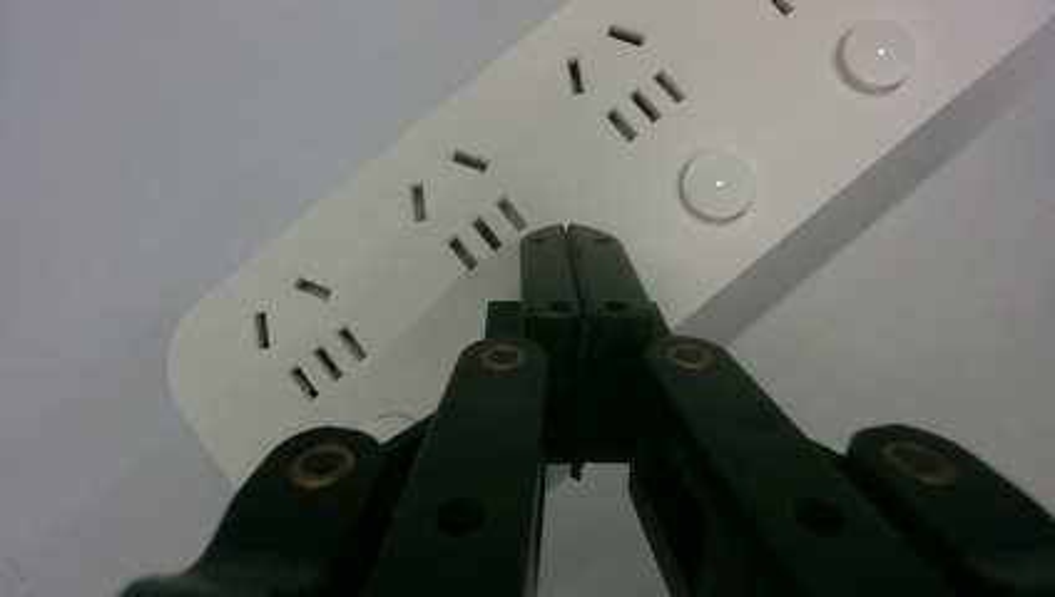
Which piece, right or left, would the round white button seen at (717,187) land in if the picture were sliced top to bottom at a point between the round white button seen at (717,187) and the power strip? right
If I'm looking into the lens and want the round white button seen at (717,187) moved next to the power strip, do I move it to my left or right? right
